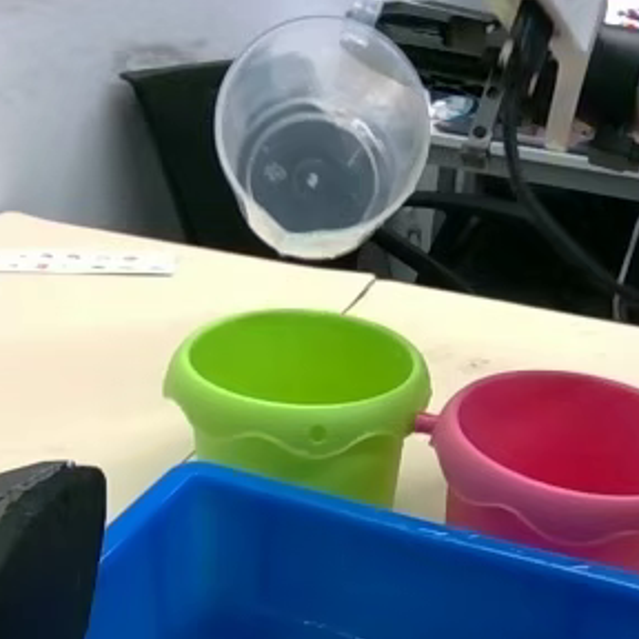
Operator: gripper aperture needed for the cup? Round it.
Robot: 10 centimeters or so.
